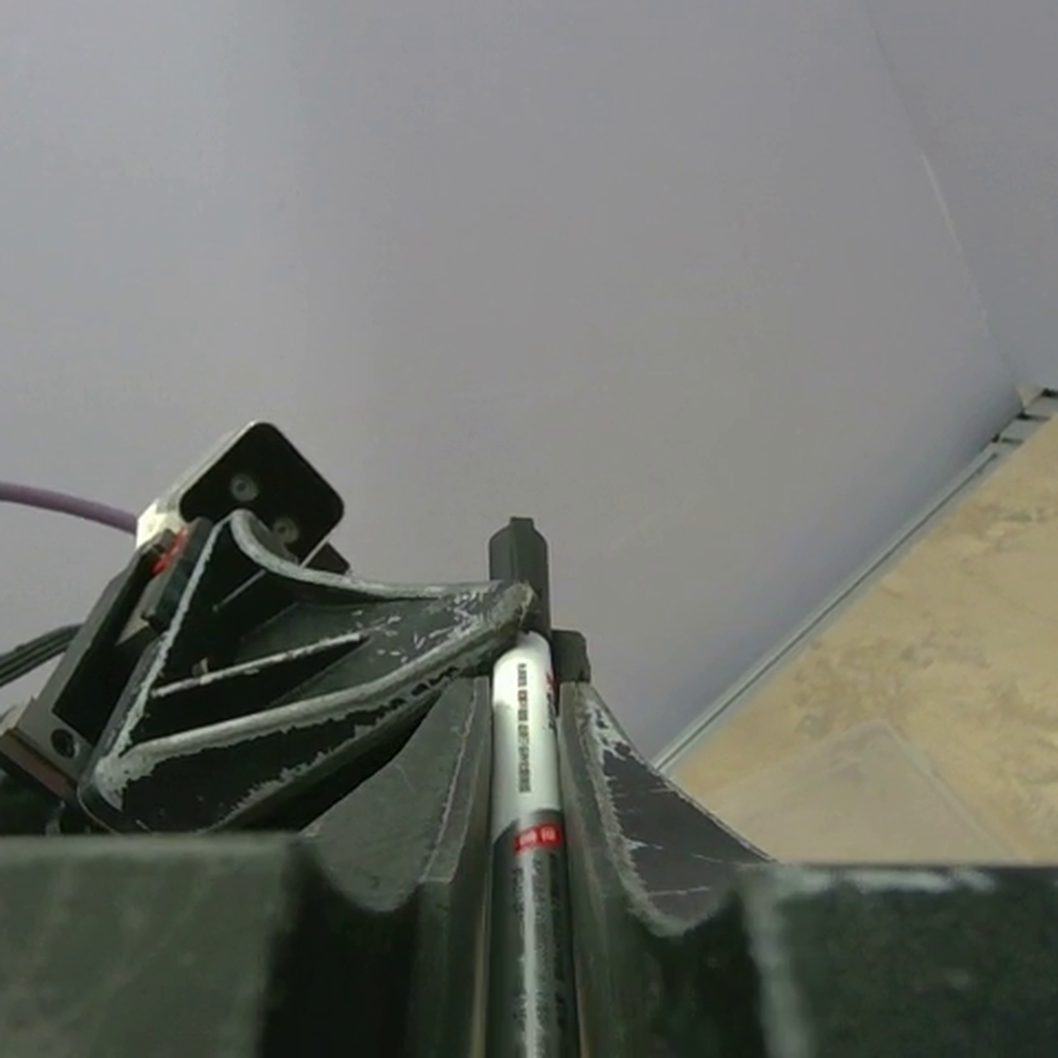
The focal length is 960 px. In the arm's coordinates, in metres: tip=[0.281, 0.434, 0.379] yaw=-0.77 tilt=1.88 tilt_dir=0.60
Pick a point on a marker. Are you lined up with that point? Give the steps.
Marker: at (525, 772)
Going straight down, the gripper lands: below the picture
Gap right in the picture ≈ 0.006 m
Gap up in the picture ≈ -0.029 m (measured in the arm's xy plane; from this camera angle, the point appears above the landing spot)
Picture right, in the arm's axes = (cos(yaw), sin(yaw)) = (cos(-0.77), sin(-0.77)) = (0.718, -0.696)
Picture up, in the arm's axes = (-sin(yaw), cos(yaw)) = (0.696, 0.718)
Move = gap right × picture right + gap up × picture up = 0.006 × (0.718, -0.696) + (-0.029) × (0.696, 0.718) = (-0.016, -0.025) m
Goal = tip + move = (0.281, 0.434) + (-0.016, -0.025) = (0.265, 0.409) m
Distance to move = √((-0.016)² + (-0.025)²) = 0.030 m
Lined up (within 0.02 m)? 0.030 ≥ 0.02, so no
